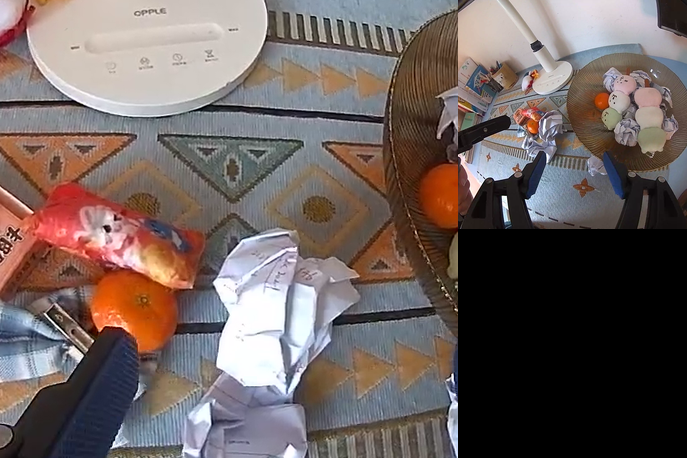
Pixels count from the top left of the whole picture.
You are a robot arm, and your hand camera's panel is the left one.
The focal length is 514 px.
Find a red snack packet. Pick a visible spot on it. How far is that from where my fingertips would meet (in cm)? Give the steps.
Where the fingertips would meet: pixel (290, 332), depth ≈ 13.1 cm
Red snack packet: pixel (119, 235), depth ≈ 21.6 cm
Forward = object depth − fingertip depth = 21.6 − 13.1 = 8.5 cm
Right of the fingertips ≈ -7.5 cm
Down from the fingertips ≈ -1.9 cm
Straight-line distance = √(forward² + right² + down²) = √(8.5² + (-7.5)² + (-1.9)²) = 11.5 cm
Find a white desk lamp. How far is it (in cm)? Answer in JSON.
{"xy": [148, 43], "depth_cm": 28.8}
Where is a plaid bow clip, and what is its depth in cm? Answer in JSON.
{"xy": [27, 340], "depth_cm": 20.8}
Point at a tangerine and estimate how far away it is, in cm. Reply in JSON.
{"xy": [135, 306], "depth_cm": 21.3}
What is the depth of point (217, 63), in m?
0.296
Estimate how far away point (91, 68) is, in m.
0.270
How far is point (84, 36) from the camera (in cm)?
27.7
